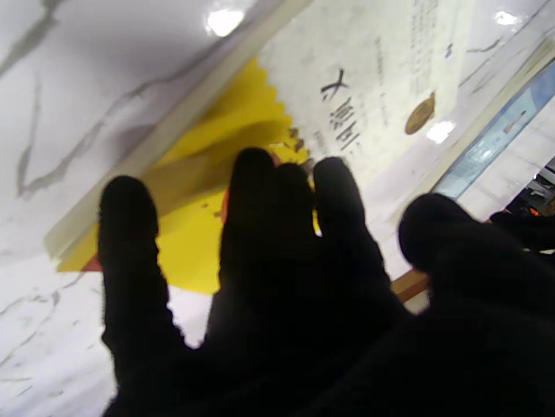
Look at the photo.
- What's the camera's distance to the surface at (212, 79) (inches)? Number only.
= 4
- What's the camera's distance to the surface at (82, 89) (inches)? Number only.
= 4
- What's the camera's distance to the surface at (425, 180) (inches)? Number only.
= 13
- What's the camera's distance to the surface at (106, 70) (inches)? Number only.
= 4
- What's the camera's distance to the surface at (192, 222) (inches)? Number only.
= 6
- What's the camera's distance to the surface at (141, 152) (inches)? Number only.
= 5
